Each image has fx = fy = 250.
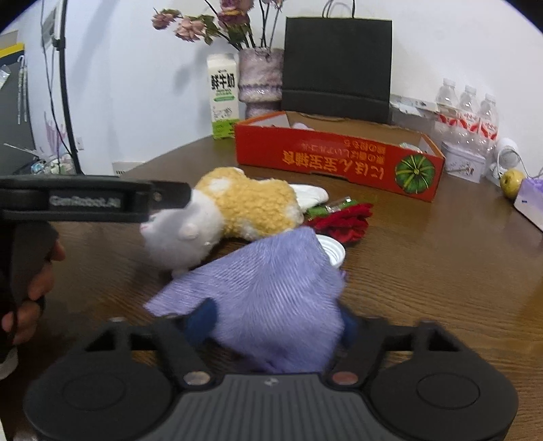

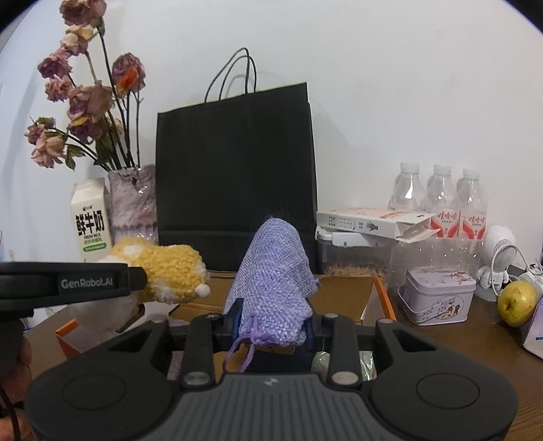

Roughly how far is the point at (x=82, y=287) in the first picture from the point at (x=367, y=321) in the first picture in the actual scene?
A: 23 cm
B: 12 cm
A
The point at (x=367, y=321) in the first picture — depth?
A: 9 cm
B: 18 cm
A
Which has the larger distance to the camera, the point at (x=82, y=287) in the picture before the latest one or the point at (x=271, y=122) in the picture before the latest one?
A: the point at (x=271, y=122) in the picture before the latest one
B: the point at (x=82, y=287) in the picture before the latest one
A
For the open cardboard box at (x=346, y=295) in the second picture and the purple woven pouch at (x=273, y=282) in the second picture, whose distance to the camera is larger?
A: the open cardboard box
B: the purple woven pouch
A
